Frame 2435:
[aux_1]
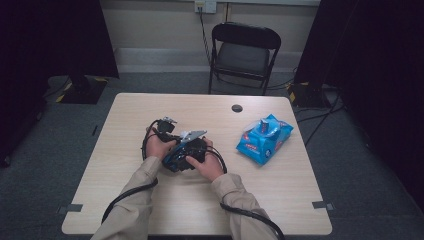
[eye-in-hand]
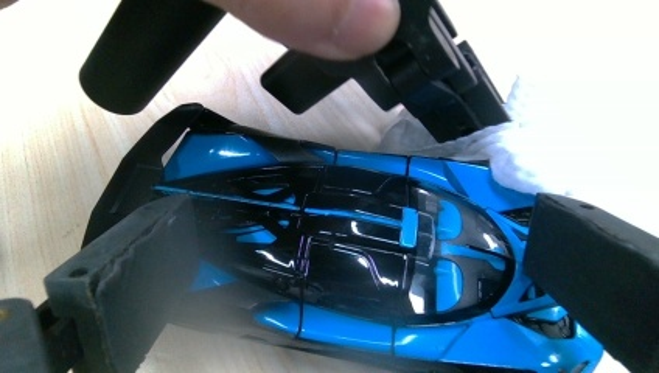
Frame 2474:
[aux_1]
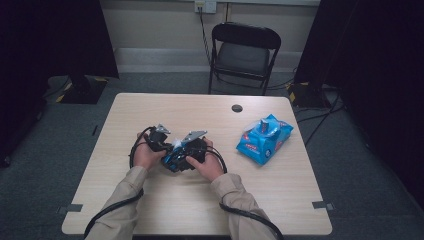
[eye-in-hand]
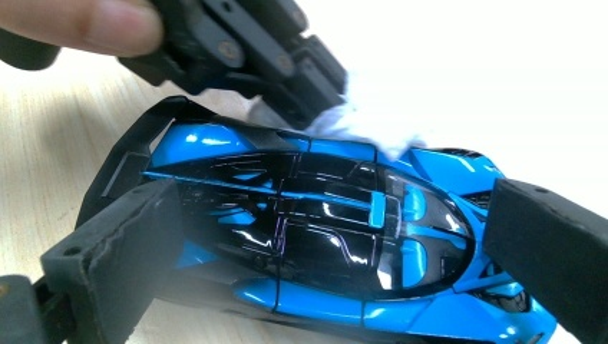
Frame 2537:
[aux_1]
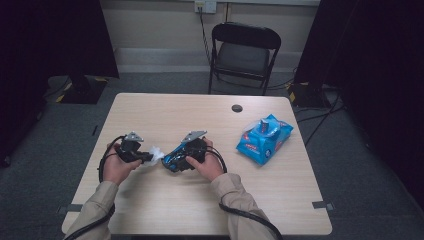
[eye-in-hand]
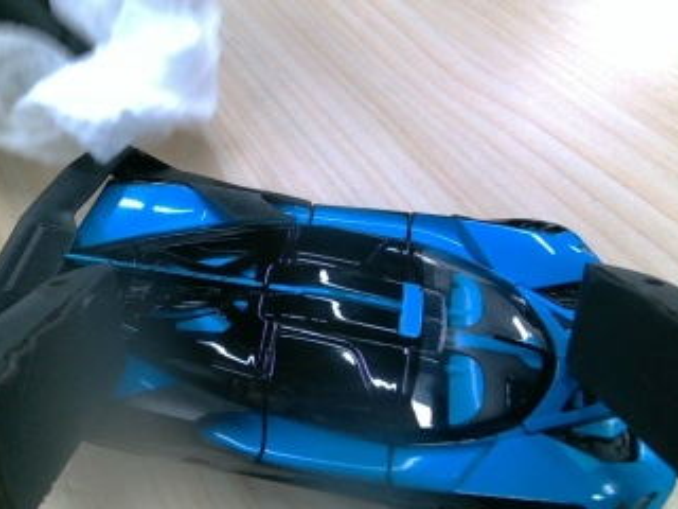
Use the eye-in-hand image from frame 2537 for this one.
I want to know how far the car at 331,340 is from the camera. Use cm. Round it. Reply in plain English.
It's 9 centimeters away.

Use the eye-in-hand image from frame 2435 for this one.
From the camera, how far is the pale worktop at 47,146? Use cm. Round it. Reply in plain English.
It's 15 centimeters away.

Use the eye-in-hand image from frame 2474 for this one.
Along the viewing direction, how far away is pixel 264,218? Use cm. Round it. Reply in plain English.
Somewhere near 9 centimeters.

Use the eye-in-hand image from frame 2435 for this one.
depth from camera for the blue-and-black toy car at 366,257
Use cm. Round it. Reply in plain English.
I'd say 9 centimeters.

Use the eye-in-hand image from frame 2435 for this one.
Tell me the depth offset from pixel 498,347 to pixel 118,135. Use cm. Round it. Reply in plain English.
7 centimeters more distance.

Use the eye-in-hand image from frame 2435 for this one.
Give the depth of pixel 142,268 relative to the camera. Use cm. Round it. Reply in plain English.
That's 6 centimeters.

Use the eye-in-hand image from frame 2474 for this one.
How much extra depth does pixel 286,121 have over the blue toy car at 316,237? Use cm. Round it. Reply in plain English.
My estimate is 3 centimeters.

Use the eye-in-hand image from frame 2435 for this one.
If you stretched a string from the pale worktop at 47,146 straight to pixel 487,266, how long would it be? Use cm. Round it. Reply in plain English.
19 centimeters

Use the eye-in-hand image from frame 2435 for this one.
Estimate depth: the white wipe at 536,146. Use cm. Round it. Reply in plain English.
About 11 centimeters.

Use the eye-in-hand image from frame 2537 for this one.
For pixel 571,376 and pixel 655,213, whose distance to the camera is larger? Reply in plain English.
That's pixel 655,213.

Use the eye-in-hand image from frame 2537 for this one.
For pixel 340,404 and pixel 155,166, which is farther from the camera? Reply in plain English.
Pixel 155,166 sits farther back.

